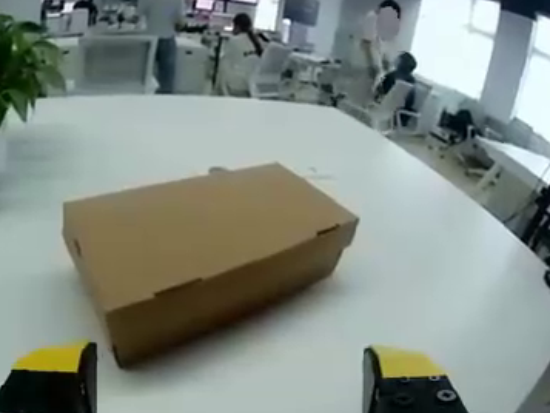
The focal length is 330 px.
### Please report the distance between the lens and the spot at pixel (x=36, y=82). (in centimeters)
It's roughly 44.4 centimeters from the lens.

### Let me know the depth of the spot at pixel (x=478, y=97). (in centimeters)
I'd say 432.7 centimeters.

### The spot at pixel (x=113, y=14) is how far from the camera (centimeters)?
Roughly 452.5 centimeters from the viewpoint.

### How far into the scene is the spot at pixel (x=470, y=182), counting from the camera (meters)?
It's about 3.492 meters away.

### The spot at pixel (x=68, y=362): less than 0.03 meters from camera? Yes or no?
no

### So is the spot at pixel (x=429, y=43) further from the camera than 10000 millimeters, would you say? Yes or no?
no

